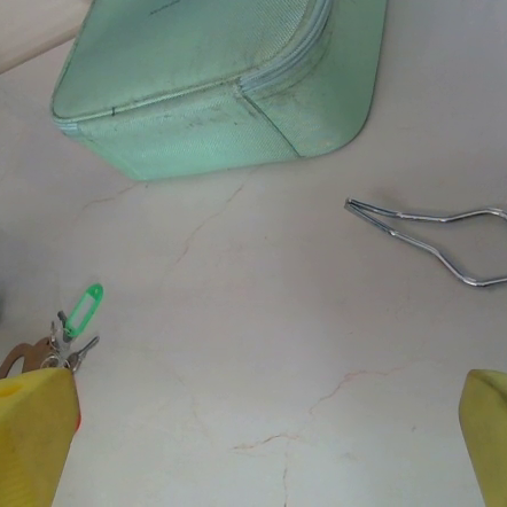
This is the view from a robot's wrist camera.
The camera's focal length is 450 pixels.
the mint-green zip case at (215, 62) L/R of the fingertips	Left
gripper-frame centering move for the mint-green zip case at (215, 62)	1.3 inches to the left; 1.6 inches up
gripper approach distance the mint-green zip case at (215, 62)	9.0 inches
